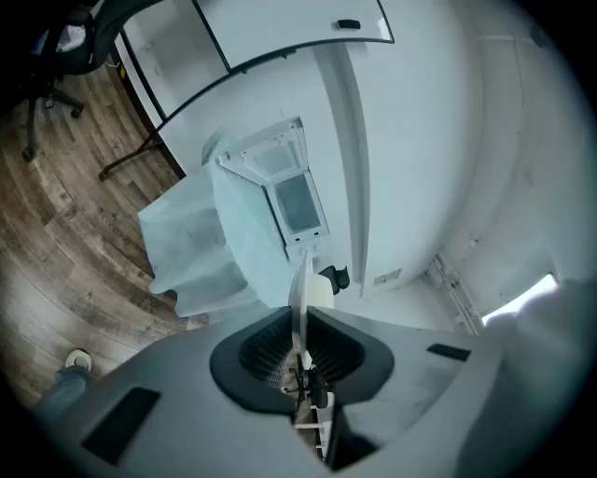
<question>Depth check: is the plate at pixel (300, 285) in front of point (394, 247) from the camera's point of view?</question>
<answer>Yep</answer>
